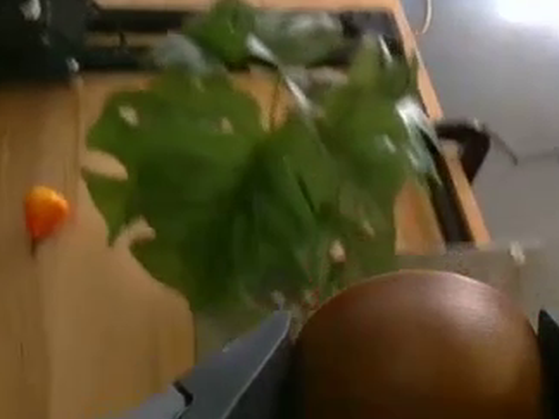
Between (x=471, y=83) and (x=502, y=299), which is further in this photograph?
(x=471, y=83)

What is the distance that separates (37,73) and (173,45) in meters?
0.28

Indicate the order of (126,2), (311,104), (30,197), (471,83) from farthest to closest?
(471,83) → (126,2) → (30,197) → (311,104)

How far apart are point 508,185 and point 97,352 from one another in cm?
146.9

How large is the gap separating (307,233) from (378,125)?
0.225ft

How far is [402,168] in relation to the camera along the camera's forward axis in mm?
282

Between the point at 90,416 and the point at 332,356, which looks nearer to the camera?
the point at 332,356

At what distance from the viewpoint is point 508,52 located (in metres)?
1.98

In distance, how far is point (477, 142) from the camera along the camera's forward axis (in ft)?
1.73

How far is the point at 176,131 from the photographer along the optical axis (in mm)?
265

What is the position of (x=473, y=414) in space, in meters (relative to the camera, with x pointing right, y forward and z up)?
(0.029, 0.080, -0.031)

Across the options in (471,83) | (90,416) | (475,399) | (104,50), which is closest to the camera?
(475,399)

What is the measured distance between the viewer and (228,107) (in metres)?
0.26

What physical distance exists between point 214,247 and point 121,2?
445 millimetres

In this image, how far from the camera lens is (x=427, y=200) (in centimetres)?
50.6

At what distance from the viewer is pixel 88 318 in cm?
43.1

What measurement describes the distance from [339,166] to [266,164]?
35 mm

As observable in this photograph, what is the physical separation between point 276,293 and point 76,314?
0.21m

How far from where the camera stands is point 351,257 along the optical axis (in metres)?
0.28

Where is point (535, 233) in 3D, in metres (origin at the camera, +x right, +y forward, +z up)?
(0.744, 1.528, -0.069)

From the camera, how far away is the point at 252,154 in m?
0.26

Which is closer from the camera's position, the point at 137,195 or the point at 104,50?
the point at 137,195

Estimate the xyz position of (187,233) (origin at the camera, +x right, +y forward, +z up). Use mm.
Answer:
(-42, 272, -12)
